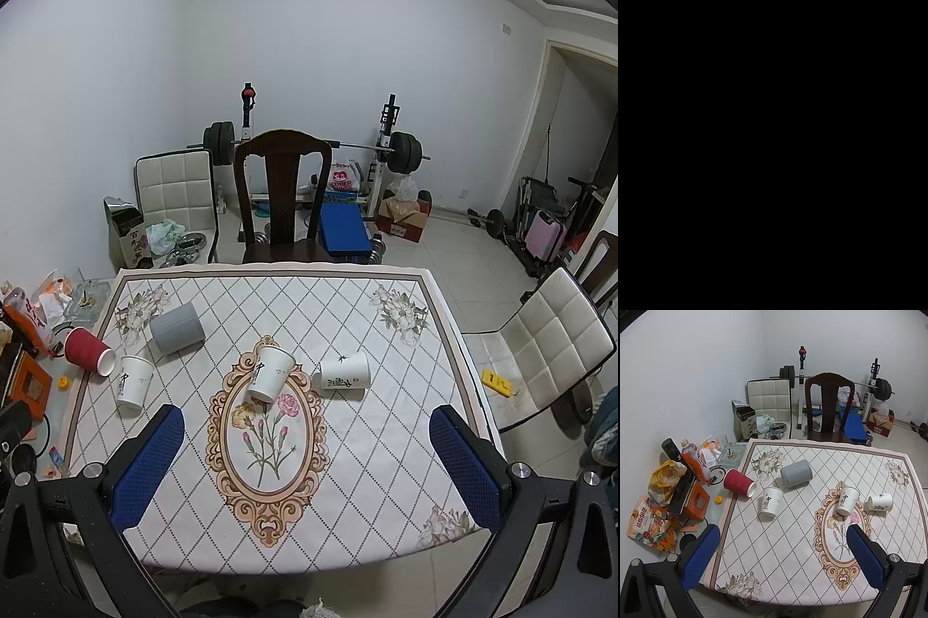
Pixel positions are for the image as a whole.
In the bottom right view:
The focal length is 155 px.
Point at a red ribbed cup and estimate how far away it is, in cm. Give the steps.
Position in the image: (739, 483)
Opposite edges: (725, 476), (755, 491)
Size in pixels = √((755 − 725)² + (491 − 476)²) = 34 px
Real size ≈ 12.8 cm
Depth = focal length × real size / size in pixels = 155 × 12.8 / 34 = 58.4 cm
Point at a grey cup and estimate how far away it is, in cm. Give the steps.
Position in the image: (796, 473)
Opposite edges: (782, 478), (811, 469)
Size in pixels = √((811 − 782)² + (478 − 469)²) = 30 px
Real size ≈ 11.2 cm
Depth = focal length × real size / size in pixels = 155 × 11.2 / 30 = 57.9 cm
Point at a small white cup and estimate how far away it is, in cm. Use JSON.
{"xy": [880, 502], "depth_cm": 47.6}
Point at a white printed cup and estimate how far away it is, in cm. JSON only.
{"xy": [771, 501], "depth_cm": 50.8}
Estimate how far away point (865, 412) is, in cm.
190.4
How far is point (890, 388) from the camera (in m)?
1.376
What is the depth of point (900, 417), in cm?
203.0
